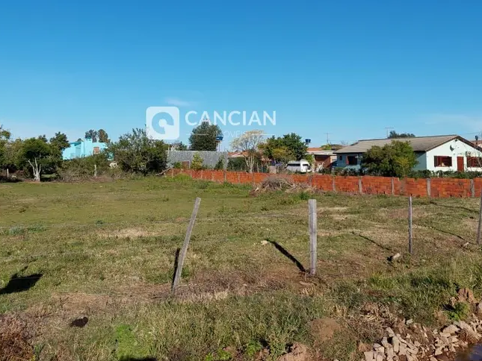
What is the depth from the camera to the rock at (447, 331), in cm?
623.8
